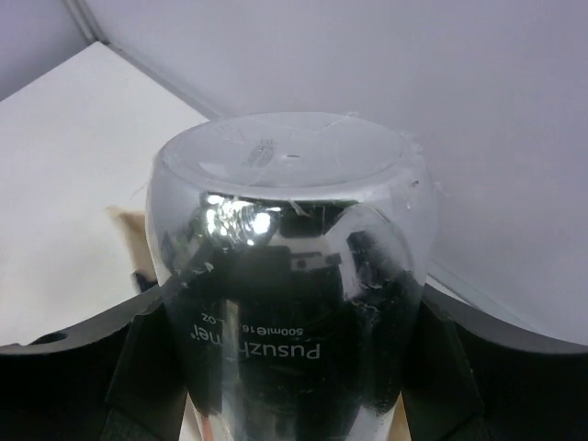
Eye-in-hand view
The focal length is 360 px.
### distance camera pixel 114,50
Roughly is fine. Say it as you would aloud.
Seventy-one centimetres.

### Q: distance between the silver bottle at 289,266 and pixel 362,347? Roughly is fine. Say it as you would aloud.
Three centimetres.

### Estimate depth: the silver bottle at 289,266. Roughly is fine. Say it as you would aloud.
Seven centimetres.

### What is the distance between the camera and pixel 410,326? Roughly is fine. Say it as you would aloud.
Eight centimetres.

